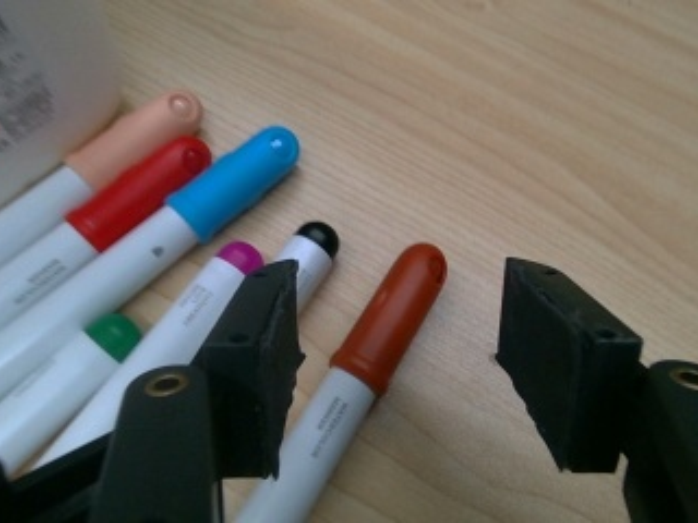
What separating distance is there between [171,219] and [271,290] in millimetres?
68

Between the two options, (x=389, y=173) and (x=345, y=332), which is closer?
(x=345, y=332)

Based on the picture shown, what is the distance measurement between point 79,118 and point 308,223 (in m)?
0.075

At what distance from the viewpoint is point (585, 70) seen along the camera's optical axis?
198mm

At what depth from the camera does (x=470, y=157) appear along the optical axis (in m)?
0.174

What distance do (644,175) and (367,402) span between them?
0.451 feet

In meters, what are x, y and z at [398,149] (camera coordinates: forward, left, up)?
(0.174, -0.018, 0.041)

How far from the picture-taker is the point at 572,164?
175 mm

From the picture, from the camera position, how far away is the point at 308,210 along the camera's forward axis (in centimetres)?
16.1

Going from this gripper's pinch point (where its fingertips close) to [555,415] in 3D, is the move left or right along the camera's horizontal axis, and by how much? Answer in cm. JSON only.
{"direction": "right", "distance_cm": 2.2}

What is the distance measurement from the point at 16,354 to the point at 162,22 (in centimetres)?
14.3

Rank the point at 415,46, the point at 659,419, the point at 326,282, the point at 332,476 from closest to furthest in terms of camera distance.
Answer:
1. the point at 659,419
2. the point at 332,476
3. the point at 326,282
4. the point at 415,46

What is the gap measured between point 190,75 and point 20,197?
7.7 centimetres

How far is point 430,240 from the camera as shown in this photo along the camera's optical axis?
15.8 cm

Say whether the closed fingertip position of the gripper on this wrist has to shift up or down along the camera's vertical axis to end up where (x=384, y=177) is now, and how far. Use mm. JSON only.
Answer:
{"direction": "up", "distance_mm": 36}

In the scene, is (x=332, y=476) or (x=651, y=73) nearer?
(x=332, y=476)

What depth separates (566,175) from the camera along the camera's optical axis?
0.173 m

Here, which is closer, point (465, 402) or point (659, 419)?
point (659, 419)

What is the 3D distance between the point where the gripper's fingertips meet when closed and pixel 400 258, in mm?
30

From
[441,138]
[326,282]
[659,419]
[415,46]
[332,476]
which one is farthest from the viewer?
[415,46]

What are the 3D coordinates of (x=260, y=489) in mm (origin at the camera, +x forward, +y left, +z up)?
(112, 21, -54)

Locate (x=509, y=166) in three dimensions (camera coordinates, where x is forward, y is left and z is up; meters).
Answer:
(0.174, -0.059, 0.035)

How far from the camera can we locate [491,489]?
127 millimetres

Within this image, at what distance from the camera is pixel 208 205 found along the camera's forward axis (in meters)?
0.142

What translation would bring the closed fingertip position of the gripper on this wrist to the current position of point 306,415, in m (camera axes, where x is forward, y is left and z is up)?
(0.008, 0.023, -0.032)

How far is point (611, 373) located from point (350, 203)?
0.356 feet

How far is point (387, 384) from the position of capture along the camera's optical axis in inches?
5.06
